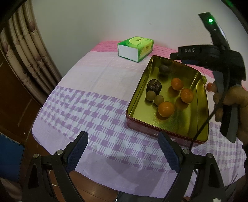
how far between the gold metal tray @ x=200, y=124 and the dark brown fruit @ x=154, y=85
0.154 m
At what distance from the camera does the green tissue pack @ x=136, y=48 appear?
0.282 m
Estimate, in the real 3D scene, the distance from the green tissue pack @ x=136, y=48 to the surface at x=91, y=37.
0.387 m
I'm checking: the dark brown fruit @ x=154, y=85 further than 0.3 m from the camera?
no
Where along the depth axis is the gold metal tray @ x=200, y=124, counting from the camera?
0.172 m
